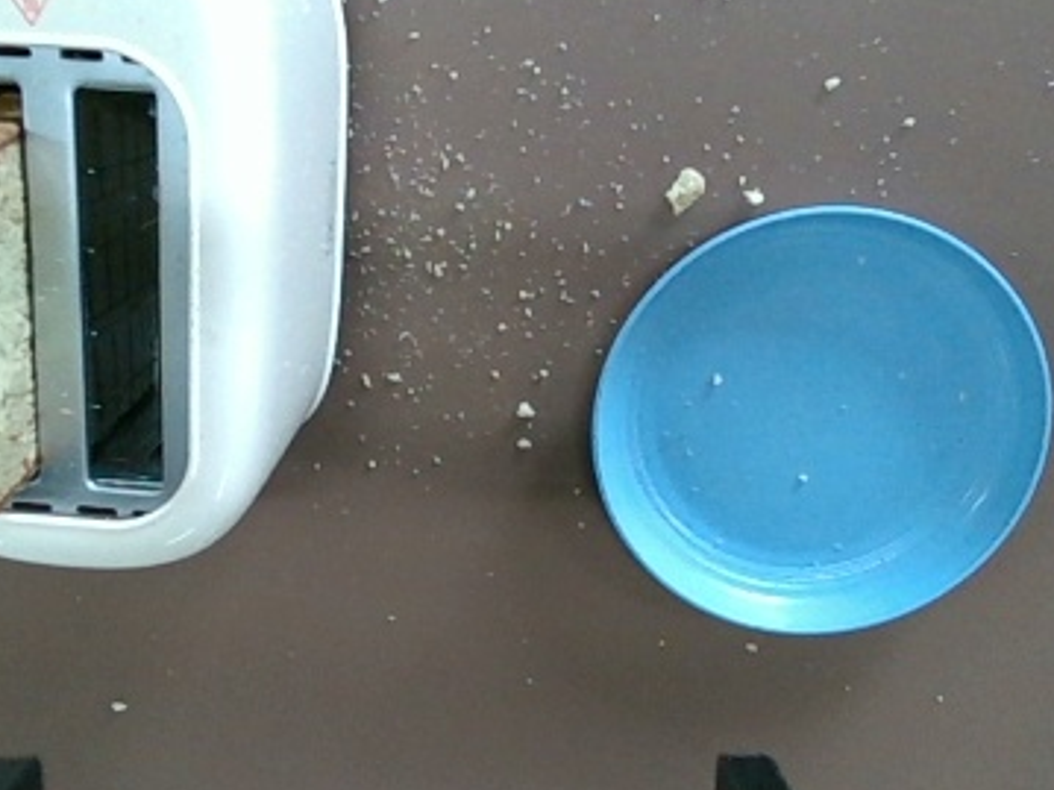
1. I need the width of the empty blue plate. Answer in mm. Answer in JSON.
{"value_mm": 198}
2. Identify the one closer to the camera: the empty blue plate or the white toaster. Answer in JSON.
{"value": "white toaster"}
